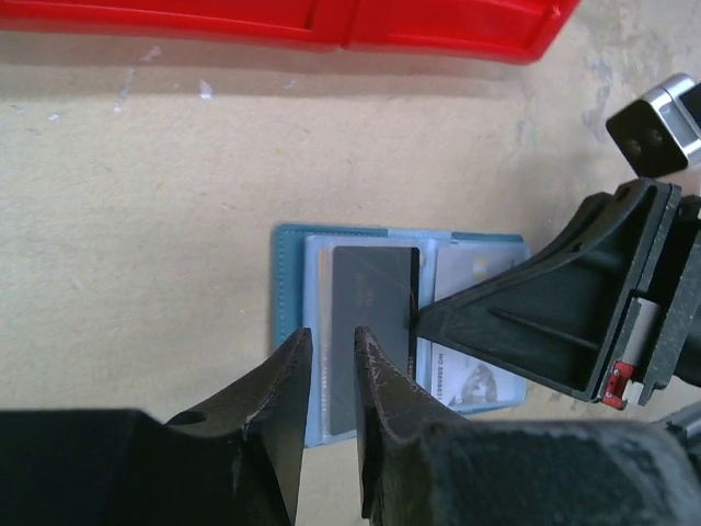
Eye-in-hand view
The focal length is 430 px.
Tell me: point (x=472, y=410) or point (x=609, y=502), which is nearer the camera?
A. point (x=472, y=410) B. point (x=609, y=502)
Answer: B
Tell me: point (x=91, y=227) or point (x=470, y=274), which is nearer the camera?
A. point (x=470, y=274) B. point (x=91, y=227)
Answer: B
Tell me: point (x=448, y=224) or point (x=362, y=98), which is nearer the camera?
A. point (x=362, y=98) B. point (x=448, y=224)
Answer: A
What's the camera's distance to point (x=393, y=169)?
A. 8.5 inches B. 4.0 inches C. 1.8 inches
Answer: A
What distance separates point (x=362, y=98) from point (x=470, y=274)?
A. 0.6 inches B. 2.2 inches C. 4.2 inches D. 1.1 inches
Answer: C
